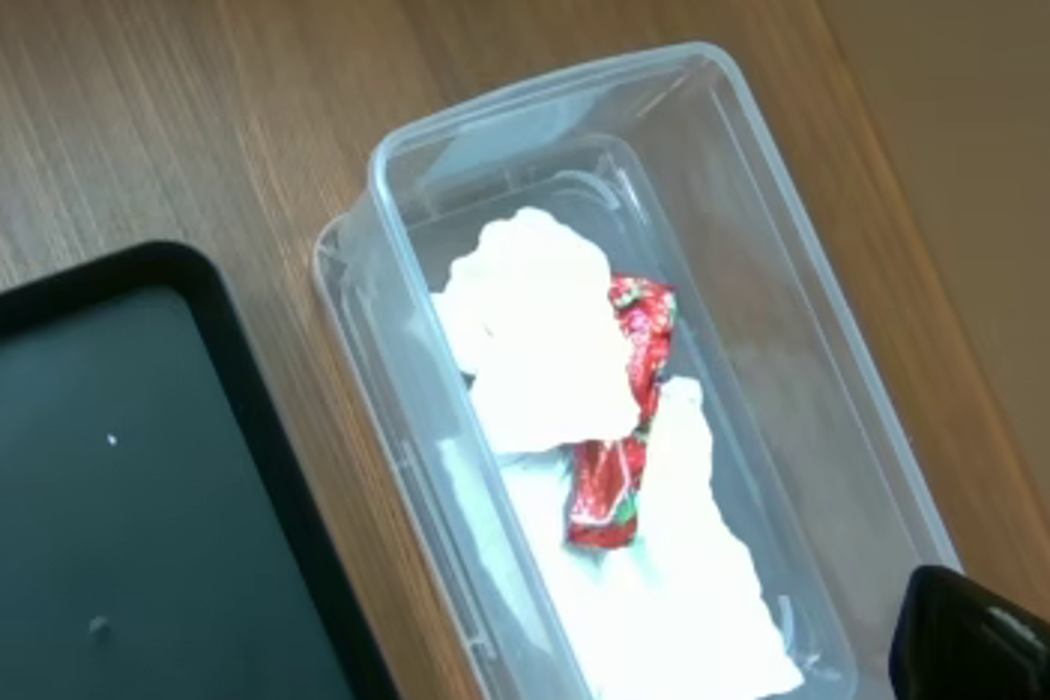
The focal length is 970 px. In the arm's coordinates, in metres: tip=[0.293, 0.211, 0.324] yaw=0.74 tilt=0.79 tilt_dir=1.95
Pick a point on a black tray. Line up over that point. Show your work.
Black tray: at (34, 447)
Spot straight below the gripper: (155, 555)
Gap right in the image ≈ -0.051 m
Gap up in the image ≈ 0.042 m
Image right, in the arm's axes = (cos(yaw), sin(yaw)) = (cos(0.74), sin(0.74)) = (0.738, 0.674)
Image up, in the arm's axes = (-sin(yaw), cos(yaw)) = (-0.674, 0.738)
Move = gap right * image right + gap up * image up = -0.051 * (0.738, 0.674) + 0.042 * (-0.674, 0.738) = (-0.066, -0.003) m
New position = tip + move = (0.293, 0.211) + (-0.066, -0.003) = (0.227, 0.208) m
Length of the move = sqrt((-0.066)^2 + (-0.003)^2) = 0.066 m
Lined up before the move (within 0.02 m)? 0.066 >= 0.02, so no
